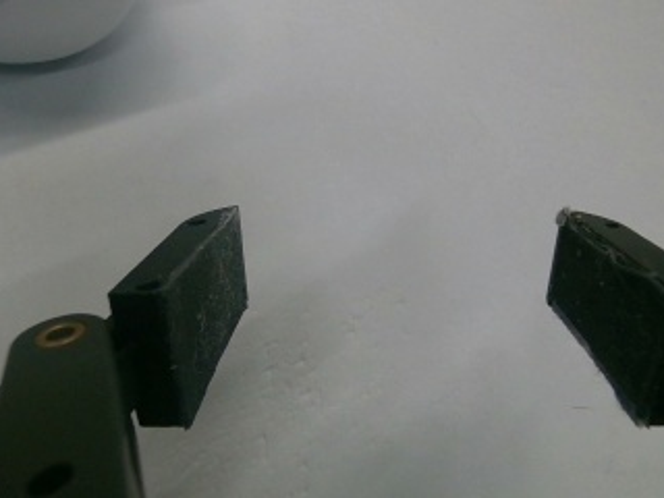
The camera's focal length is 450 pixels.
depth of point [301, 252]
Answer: 14.5 centimetres.
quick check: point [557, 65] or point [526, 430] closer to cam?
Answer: Point [526, 430].
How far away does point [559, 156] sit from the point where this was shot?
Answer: 18.8 centimetres.
